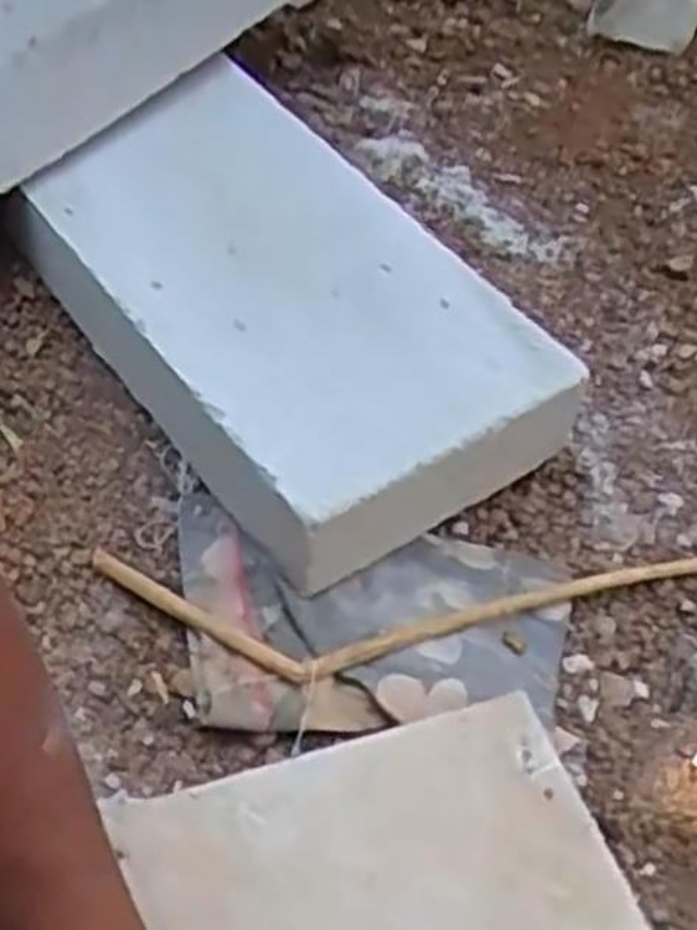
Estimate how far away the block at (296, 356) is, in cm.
71.6
